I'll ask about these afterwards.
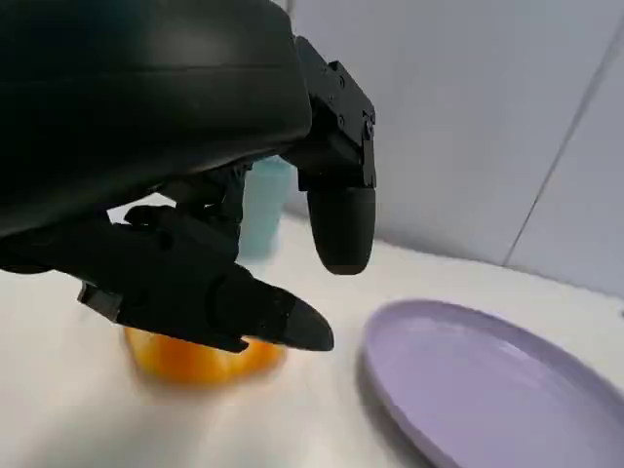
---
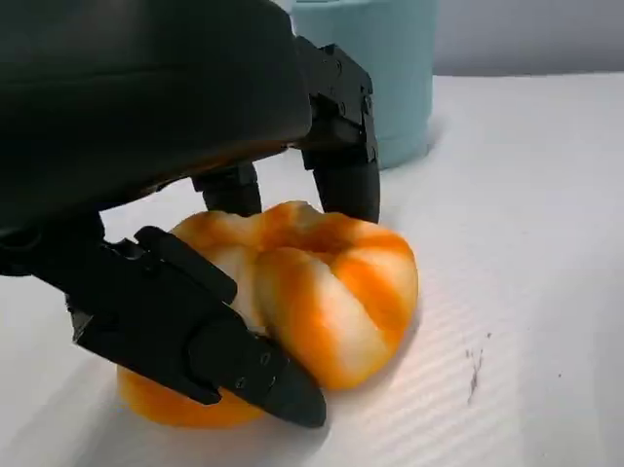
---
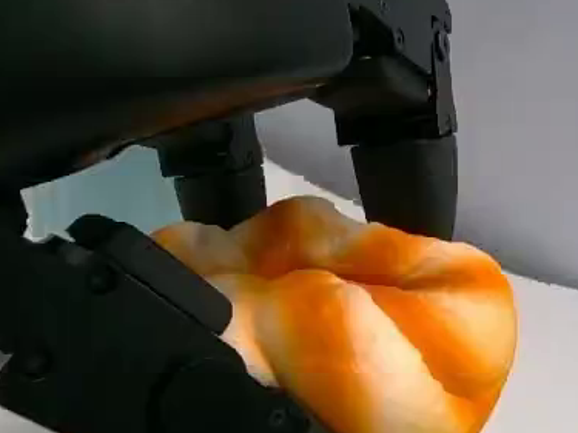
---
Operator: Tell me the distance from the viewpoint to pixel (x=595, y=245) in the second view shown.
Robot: 157 millimetres
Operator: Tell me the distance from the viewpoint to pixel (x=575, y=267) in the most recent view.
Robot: 452 millimetres
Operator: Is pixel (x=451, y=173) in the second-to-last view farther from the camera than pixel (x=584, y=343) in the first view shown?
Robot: no
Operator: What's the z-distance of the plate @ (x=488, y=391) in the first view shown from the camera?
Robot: 269 millimetres
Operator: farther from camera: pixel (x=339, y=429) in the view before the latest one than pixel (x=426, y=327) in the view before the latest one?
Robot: no
